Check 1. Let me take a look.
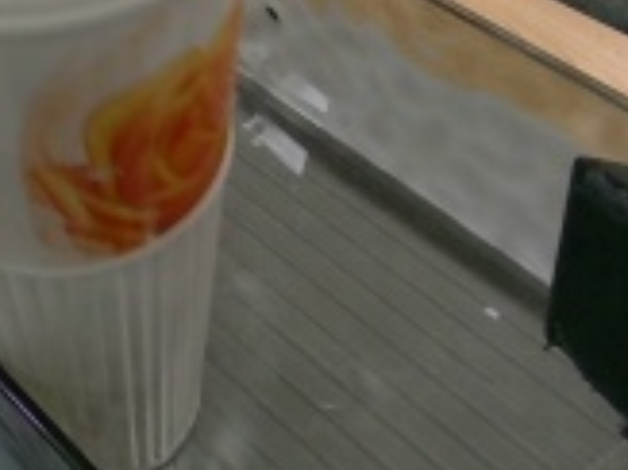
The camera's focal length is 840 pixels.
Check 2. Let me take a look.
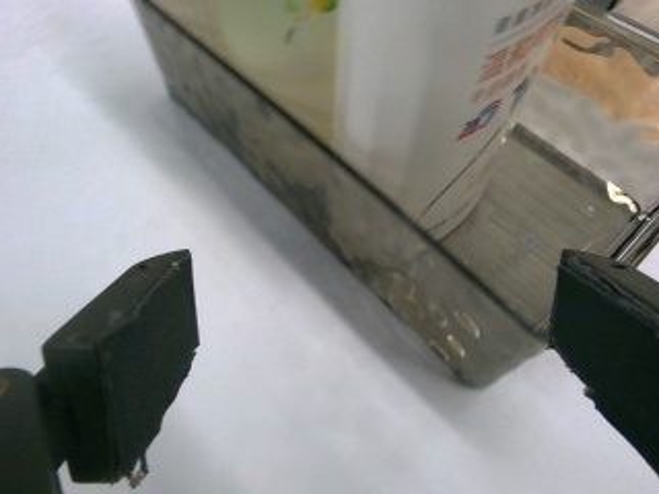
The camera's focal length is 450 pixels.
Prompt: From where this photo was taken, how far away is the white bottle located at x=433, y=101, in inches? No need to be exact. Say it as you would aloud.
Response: Five inches

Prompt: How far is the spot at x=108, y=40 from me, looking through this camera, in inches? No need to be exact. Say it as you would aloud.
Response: Twelve inches

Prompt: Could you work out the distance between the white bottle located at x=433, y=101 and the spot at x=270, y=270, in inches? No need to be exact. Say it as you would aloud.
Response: Five inches

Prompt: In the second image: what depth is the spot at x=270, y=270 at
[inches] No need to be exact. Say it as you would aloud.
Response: Nine inches

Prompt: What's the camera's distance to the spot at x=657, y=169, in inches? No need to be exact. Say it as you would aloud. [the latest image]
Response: Nine inches

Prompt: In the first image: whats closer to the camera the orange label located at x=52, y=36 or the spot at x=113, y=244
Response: The orange label located at x=52, y=36

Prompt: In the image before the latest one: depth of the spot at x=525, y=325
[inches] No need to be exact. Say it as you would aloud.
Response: Eleven inches

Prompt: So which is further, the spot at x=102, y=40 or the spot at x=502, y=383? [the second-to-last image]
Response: The spot at x=502, y=383

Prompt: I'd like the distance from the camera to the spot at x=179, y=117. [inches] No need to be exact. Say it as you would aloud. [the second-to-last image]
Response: Four inches

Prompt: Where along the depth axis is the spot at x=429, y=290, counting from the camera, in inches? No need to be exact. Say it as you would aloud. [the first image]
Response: Eleven inches

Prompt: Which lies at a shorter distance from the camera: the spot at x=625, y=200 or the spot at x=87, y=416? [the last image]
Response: The spot at x=87, y=416

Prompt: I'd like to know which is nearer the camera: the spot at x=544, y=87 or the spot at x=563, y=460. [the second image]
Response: The spot at x=563, y=460

